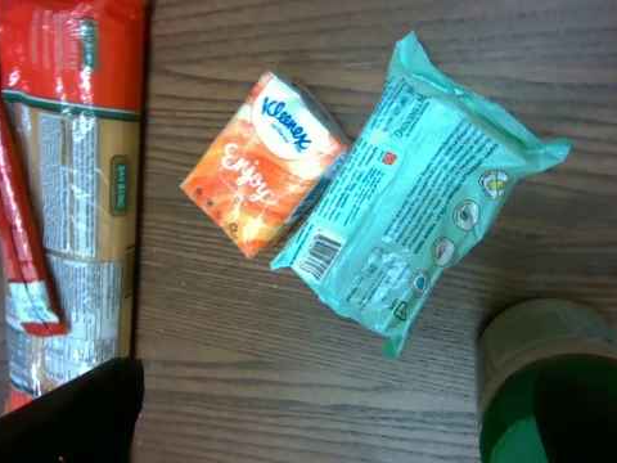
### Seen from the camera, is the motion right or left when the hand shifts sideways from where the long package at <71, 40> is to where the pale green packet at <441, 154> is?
right

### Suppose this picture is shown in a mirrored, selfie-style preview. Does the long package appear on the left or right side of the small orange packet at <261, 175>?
right

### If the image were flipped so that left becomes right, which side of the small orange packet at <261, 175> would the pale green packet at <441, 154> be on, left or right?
left

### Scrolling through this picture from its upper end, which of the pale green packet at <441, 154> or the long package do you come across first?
the long package

